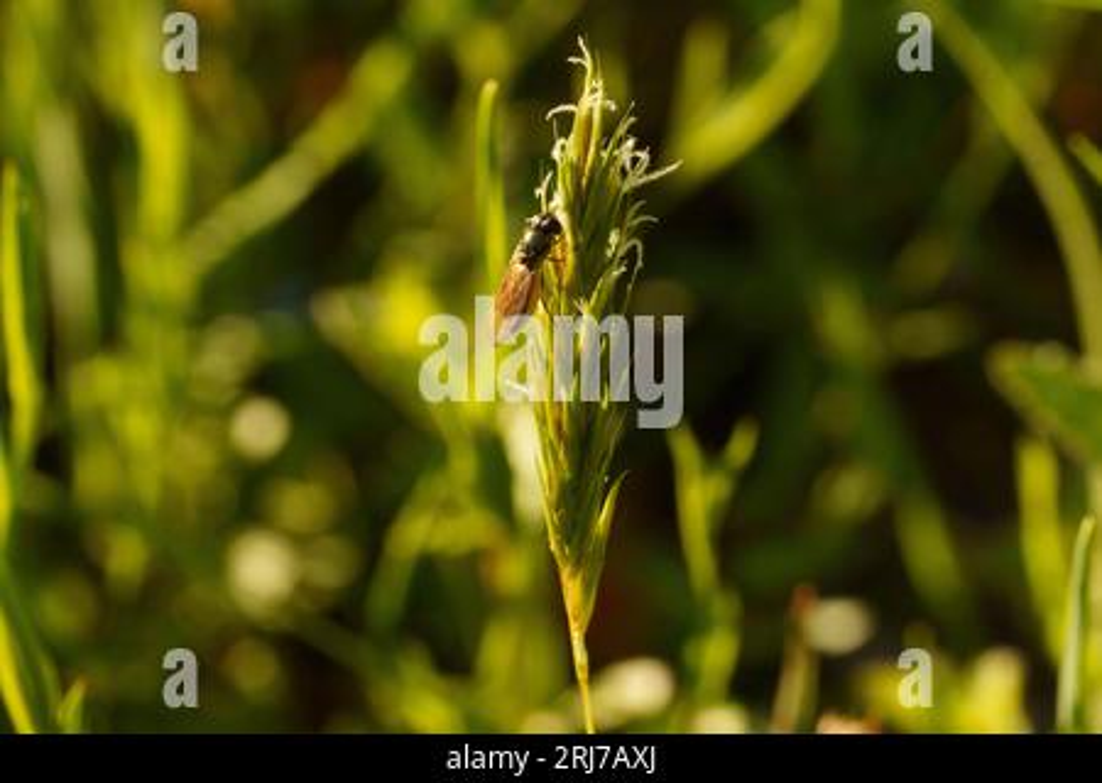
The narrow green leaf at (1042, 534) — depth (mm)? Answer: 191
